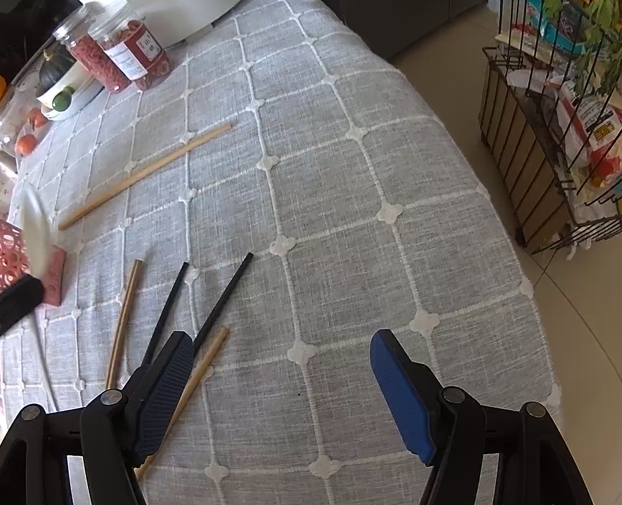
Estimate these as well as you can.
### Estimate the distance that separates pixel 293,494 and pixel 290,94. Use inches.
I'd say 11.8in.

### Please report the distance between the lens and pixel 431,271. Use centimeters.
I'd estimate 16.8cm.

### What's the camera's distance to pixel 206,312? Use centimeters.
19.5cm or so.

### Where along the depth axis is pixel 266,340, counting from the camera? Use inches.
Close to 7.1in.

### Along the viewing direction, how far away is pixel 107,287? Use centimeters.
Estimated at 22.5cm.

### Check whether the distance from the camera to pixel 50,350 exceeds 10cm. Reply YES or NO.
YES

